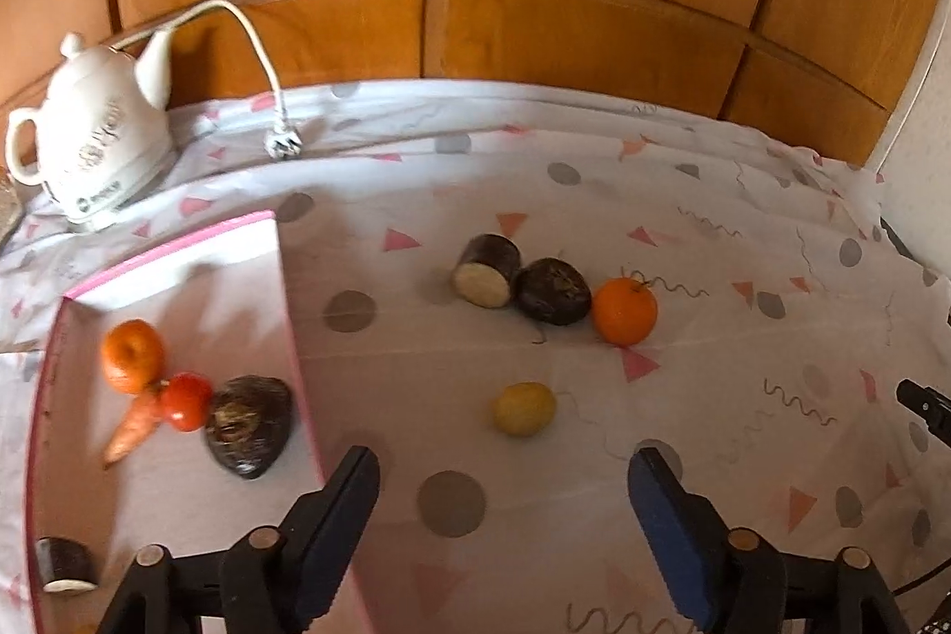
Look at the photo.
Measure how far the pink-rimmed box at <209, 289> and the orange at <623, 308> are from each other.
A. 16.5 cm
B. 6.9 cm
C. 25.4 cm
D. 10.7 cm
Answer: C
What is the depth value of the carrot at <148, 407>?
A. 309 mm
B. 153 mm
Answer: B
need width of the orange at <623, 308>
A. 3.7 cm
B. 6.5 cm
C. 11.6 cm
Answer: A
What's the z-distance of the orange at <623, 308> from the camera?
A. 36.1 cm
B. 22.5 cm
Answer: B
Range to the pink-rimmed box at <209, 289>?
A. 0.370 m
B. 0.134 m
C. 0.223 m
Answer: C
